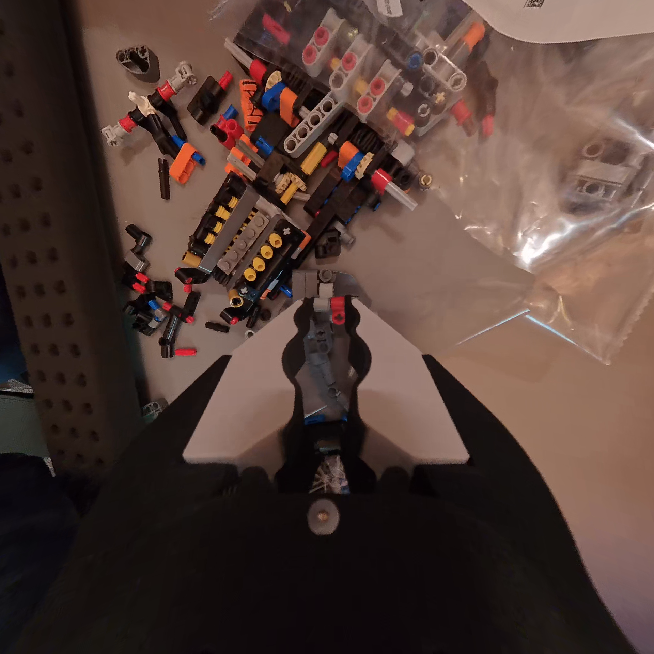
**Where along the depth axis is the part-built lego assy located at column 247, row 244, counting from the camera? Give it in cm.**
Roughly 15.4 cm

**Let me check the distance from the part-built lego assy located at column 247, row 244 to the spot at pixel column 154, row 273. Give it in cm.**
Roughly 9.2 cm

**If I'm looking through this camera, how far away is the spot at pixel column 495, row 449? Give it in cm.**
Roughly 6.5 cm

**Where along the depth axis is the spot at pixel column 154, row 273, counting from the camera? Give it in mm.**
Roughly 198 mm

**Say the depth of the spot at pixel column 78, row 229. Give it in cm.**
Roughly 18.0 cm

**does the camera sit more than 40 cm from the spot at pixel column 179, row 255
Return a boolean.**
False

